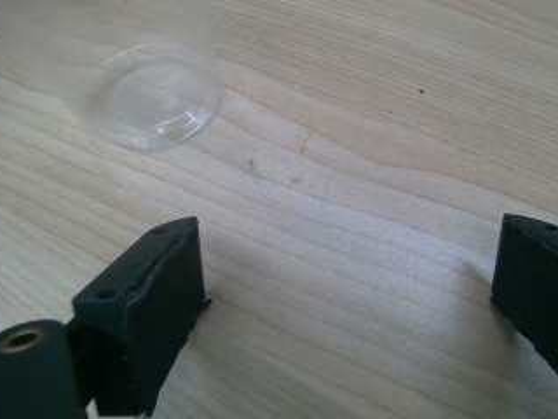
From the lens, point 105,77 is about 139 millimeters away.
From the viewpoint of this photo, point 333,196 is 116 millimeters away.
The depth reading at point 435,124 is 126 millimeters.
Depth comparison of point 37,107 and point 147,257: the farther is point 37,107.
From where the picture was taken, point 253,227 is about 114 millimeters away.
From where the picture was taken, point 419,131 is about 126 millimeters away.
